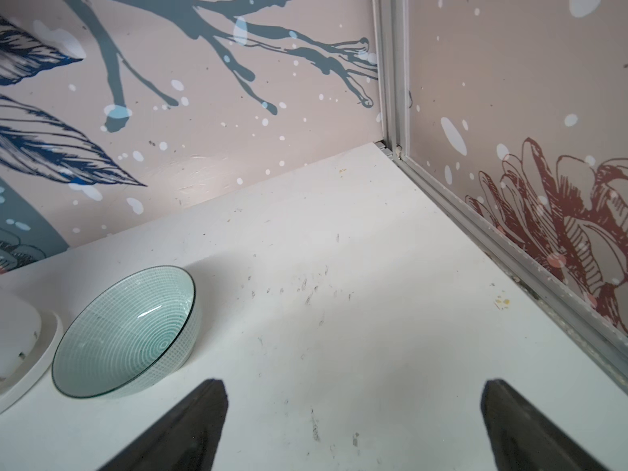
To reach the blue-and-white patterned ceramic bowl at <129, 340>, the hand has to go left.
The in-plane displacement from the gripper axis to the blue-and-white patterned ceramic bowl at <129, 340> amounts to 21.6cm left and 11.0cm down.
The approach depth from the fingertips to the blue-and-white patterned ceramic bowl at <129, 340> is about 12.8cm.
